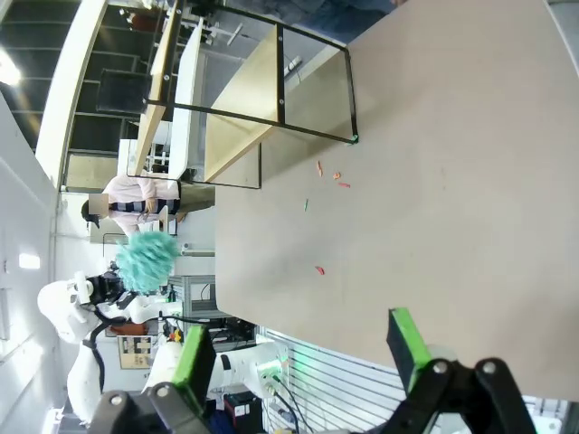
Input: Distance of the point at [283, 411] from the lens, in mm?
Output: 976 millimetres.
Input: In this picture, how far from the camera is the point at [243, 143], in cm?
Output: 59.2 centimetres.
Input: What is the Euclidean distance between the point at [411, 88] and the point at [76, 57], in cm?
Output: 619.3 centimetres.
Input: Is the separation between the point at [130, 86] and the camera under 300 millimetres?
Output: No.
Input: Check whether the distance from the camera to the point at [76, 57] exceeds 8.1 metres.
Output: No.
